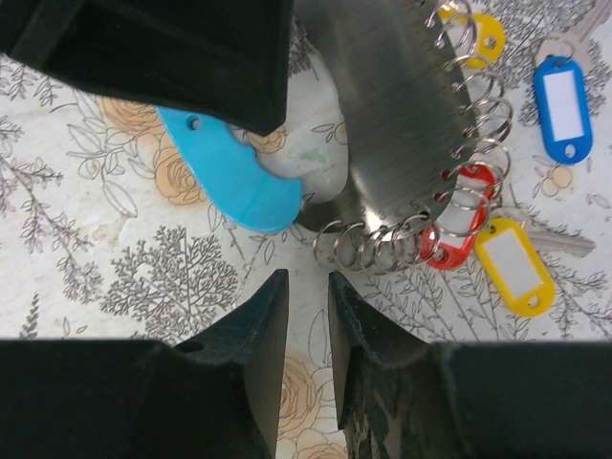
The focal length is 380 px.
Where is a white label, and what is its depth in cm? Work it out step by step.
Location: (559, 85)
Opposite edges: (558, 72), (569, 138)
Apparent size = √((569 - 558)² + (138 - 72)²) = 67 px
Actual size ≈ 3.0 cm
Depth = focal length × actual size / apparent size = 380 × 3.0 / 67 = 17.0 cm
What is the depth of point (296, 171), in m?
0.17
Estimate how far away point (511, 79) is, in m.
0.17
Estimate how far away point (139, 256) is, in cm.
16.3
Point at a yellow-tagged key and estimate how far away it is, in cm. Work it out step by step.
Location: (511, 260)
Opposite edges: (490, 224), (540, 313)
Apparent size = √((540 - 490)² + (313 - 224)²) = 102 px
Actual size ≈ 4.6 cm
Depth = focal length × actual size / apparent size = 380 × 4.6 / 102 = 17.1 cm
